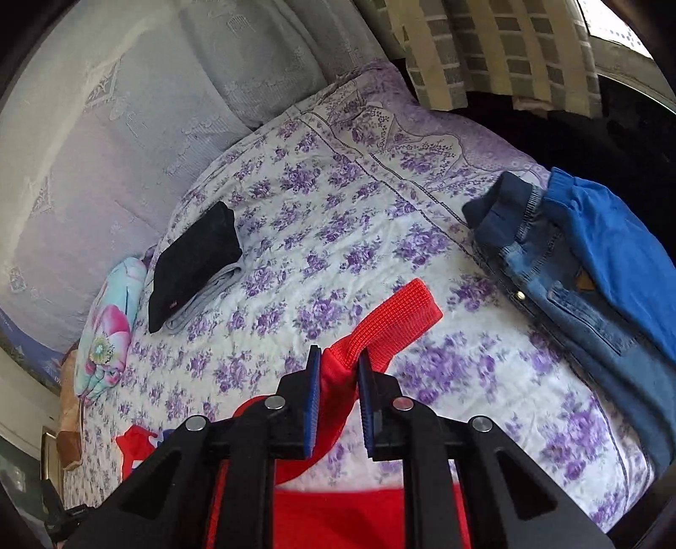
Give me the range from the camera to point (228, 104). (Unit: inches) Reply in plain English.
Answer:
Its depth is about 19.6 inches.
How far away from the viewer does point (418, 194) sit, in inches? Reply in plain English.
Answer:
Looks like 14.7 inches.
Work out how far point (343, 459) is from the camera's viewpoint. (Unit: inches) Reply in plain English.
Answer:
I'd say 8.2 inches.
